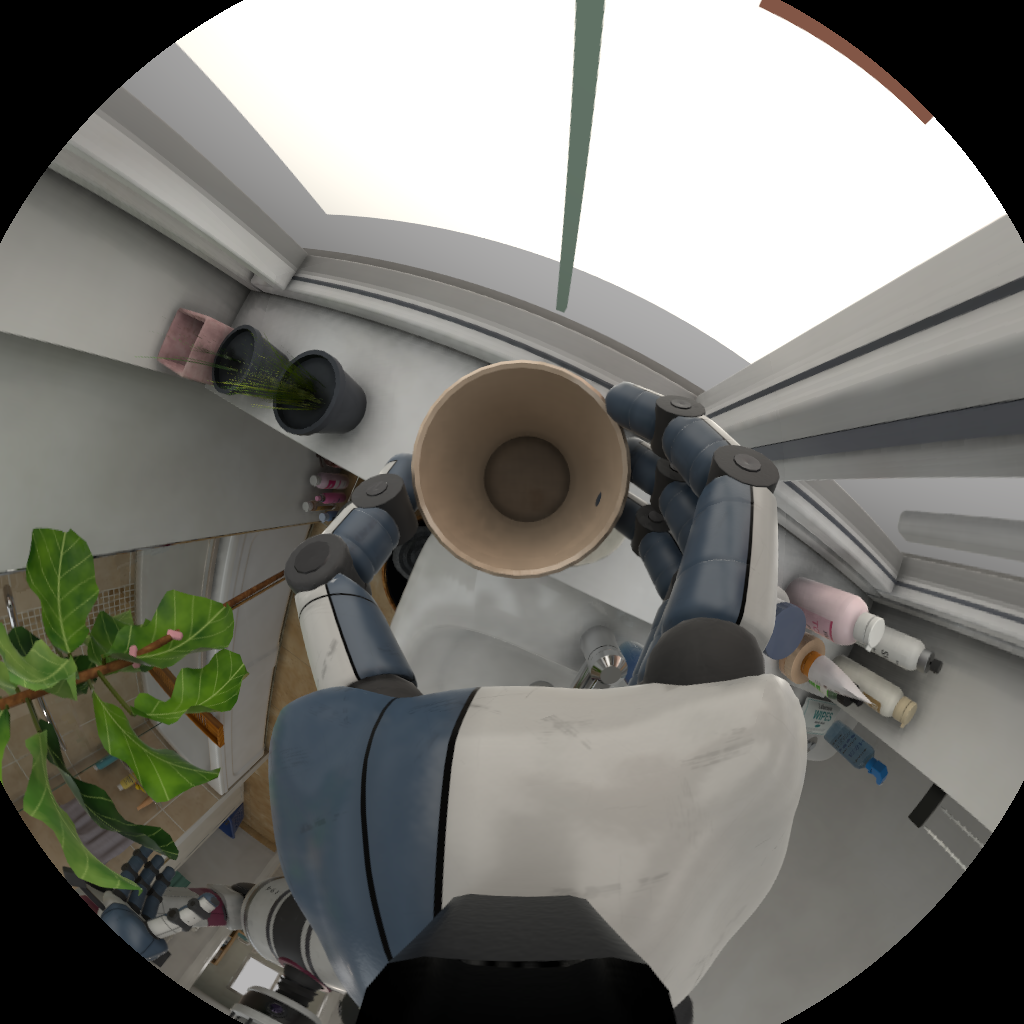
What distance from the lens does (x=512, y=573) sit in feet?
0.394

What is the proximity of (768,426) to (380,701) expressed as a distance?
225 millimetres

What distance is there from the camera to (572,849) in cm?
1.9

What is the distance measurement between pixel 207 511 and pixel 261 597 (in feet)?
2.112

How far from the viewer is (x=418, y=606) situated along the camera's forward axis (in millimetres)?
465

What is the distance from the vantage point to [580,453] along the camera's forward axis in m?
0.178

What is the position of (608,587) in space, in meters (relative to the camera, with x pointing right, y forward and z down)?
(0.103, 0.355, 0.080)

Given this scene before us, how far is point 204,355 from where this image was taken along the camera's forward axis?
28.1 centimetres

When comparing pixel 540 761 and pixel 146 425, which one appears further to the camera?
pixel 146 425

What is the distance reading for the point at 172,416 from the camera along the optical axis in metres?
0.413

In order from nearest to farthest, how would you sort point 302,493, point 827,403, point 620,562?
1. point 827,403
2. point 620,562
3. point 302,493

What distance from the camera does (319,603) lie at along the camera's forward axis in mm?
75

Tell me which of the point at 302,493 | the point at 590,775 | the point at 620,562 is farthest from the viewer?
the point at 302,493

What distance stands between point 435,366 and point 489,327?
3.12 inches

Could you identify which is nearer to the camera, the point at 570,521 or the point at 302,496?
the point at 570,521

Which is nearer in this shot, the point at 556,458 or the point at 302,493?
the point at 556,458

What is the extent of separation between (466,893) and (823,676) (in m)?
0.471

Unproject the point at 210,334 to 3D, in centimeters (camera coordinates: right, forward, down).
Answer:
(-36.9, 27.3, -21.7)

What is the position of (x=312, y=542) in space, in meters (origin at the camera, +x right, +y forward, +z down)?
(-0.060, 0.093, 0.009)

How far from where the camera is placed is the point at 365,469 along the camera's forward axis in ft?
1.206

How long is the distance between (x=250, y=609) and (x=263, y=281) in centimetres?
118.2

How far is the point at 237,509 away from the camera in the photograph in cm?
70.5

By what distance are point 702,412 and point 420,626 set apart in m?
0.462
